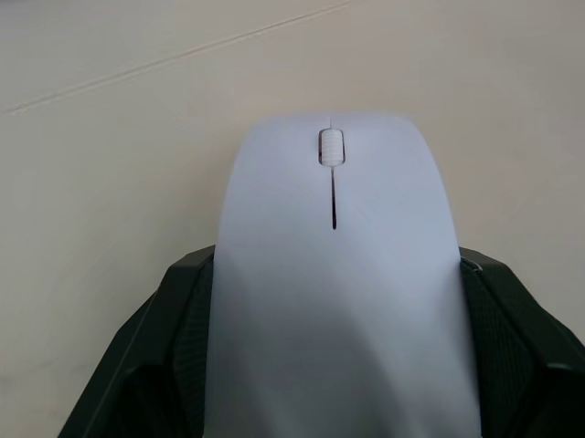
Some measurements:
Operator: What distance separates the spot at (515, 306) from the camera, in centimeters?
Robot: 6.6 cm
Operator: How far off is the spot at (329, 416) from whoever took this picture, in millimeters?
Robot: 71 mm
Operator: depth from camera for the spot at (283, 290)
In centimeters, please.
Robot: 7.8 cm
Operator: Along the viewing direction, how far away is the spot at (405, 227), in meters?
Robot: 0.084 m
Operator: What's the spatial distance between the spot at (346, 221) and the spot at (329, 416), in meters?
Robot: 0.041 m
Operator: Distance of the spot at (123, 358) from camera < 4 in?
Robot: yes
